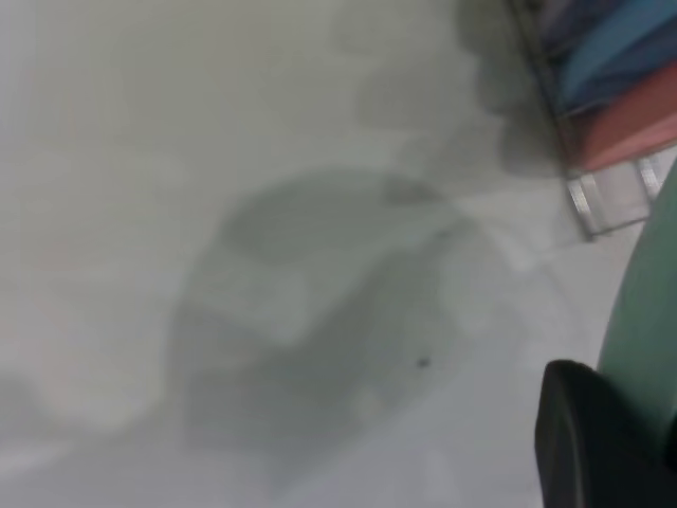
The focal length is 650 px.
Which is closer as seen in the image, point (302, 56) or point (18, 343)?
point (18, 343)

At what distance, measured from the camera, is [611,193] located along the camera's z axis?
1.262 ft

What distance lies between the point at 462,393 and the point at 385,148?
11.8 centimetres

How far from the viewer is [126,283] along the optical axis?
0.22 m

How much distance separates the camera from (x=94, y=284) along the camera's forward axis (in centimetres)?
21.5

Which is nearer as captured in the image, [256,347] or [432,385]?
[256,347]

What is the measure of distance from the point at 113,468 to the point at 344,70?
188mm

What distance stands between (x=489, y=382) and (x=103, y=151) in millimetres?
199

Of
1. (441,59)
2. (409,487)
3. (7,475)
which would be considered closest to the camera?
(7,475)

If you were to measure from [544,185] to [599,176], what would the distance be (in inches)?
1.64

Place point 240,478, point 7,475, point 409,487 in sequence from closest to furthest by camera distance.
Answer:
point 7,475 → point 240,478 → point 409,487

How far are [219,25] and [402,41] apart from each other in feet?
0.32

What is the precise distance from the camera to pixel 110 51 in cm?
23.2

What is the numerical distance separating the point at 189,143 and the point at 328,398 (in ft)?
0.37

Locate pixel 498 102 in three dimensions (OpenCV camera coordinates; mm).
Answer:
(82, -85, 347)

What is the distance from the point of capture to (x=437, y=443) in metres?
0.29

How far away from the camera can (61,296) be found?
20.9 cm

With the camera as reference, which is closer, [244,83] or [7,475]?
[7,475]

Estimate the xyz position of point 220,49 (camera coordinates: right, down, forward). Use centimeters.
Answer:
(-4.9, -8.4, 25.8)

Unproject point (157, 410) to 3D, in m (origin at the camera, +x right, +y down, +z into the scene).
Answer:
(-0.063, 0.050, 0.219)

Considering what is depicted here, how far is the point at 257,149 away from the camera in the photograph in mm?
259

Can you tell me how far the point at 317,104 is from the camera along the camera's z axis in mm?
280

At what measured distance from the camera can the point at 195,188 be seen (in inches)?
9.47
